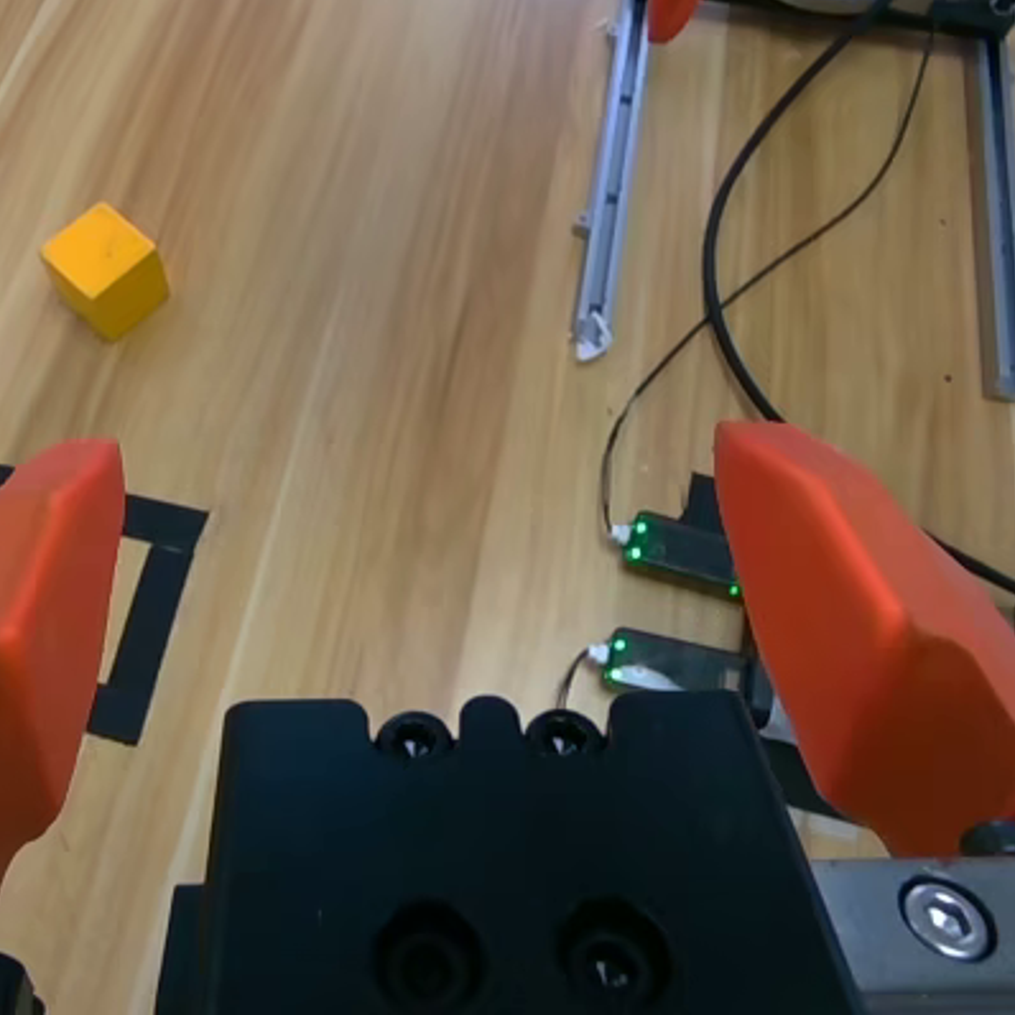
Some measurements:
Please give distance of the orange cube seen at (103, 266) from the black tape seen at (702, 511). Around 286 millimeters.
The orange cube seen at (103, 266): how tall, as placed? Around 41 millimeters.
